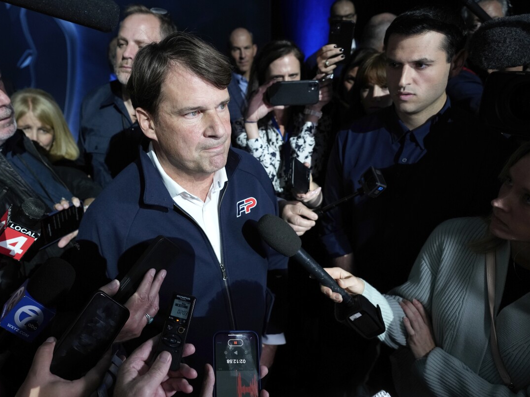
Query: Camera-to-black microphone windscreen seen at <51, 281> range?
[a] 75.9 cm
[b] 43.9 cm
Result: [a]
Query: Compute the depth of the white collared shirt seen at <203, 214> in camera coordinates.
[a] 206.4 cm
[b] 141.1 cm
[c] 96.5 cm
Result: [c]
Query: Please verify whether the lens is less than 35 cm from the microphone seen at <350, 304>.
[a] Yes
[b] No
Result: [b]
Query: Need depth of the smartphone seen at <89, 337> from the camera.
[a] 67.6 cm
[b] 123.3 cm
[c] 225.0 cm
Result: [a]
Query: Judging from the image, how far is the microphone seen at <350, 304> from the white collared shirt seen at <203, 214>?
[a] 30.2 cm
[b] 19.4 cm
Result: [a]
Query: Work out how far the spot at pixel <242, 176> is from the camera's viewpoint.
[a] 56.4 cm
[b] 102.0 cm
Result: [b]
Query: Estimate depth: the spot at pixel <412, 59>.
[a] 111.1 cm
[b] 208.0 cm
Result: [a]
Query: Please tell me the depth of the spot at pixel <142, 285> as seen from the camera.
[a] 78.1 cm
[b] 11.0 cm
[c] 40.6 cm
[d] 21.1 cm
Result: [a]
